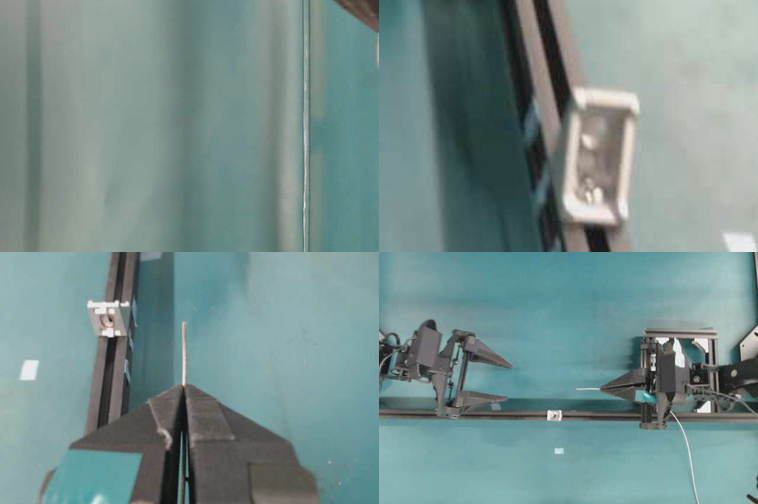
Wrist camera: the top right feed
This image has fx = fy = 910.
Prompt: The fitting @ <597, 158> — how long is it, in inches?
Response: Around 1.5 inches long.

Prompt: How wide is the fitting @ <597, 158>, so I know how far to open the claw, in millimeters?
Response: Approximately 22 millimeters.

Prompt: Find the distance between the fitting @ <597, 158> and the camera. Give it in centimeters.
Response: That's 26.8 centimeters.

